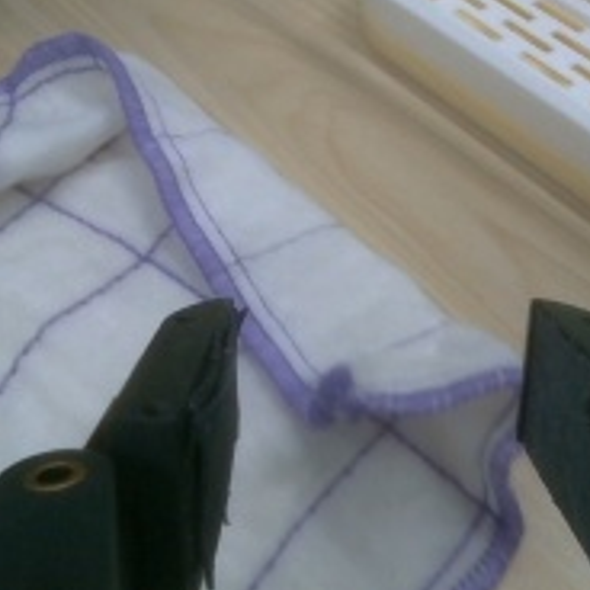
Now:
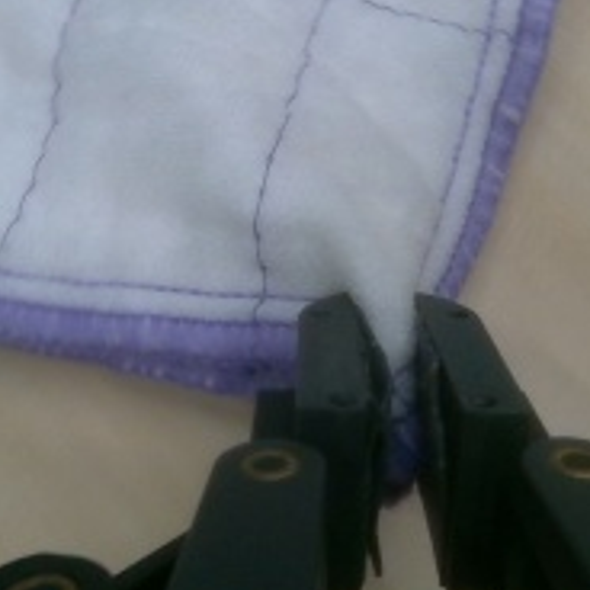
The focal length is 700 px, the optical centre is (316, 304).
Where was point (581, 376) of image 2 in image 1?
out of view
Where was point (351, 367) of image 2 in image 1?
on the gripper
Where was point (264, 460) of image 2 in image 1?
on the gripper
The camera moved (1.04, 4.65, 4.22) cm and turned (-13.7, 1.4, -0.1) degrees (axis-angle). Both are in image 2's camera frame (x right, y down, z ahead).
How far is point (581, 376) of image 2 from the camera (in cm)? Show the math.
Match in image 1: out of view, so can't triangulate
Estimated depth: about 12.6 cm
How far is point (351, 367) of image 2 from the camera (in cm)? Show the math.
Match in image 1: it moves with the camera, so can't triangulate
Estimated depth: about 8.2 cm
